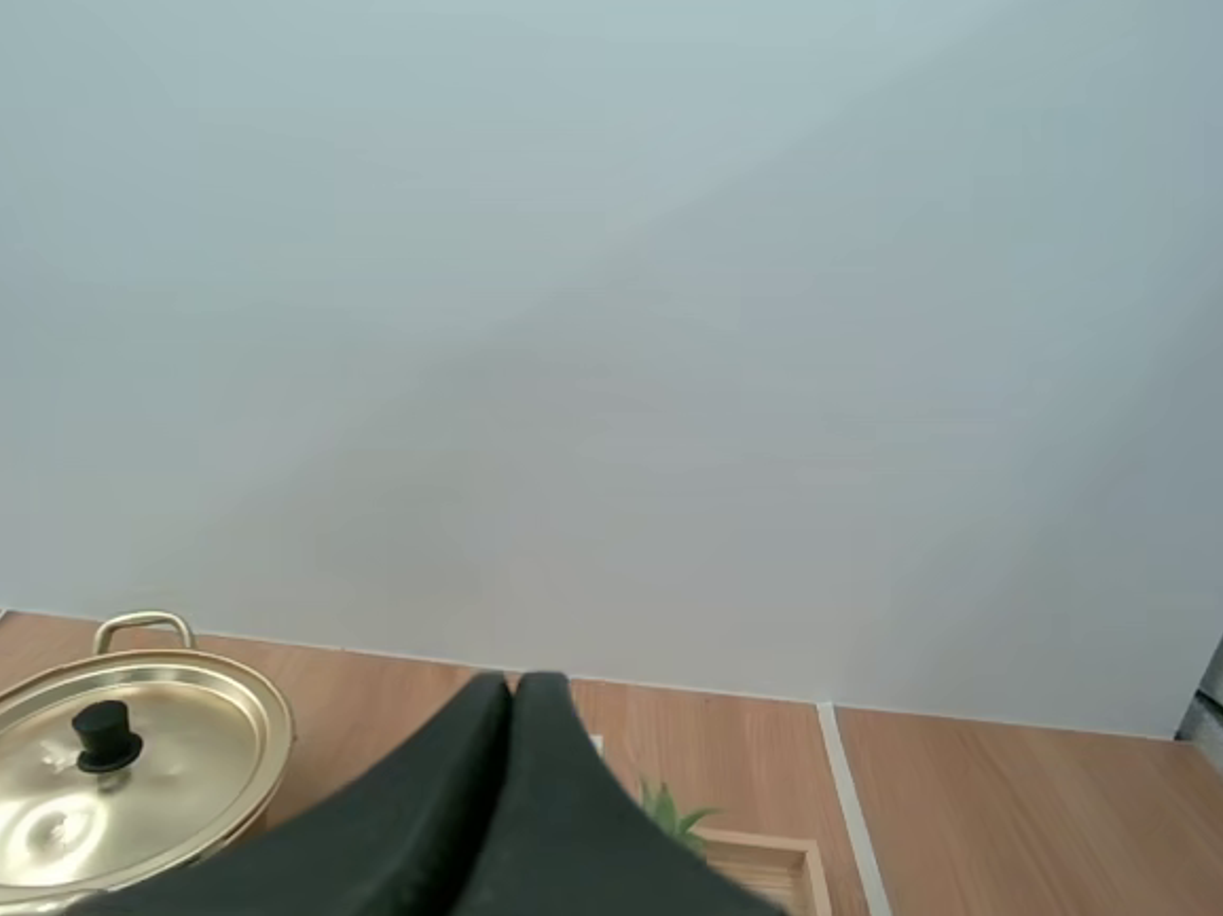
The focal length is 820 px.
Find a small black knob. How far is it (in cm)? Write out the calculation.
Location: (113, 745)
Edge pixels: (102, 701), (112, 768)
Size in the image = √((112 − 102)² + (768 − 701)²) = 68 px
True size ≈ 3.2 cm
Depth = focal length × true size ÷ size in the image = 820 × 3.2 ÷ 68 = 38.6 cm
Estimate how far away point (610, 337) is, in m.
0.495
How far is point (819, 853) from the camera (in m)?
0.442
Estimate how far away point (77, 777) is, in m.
0.379
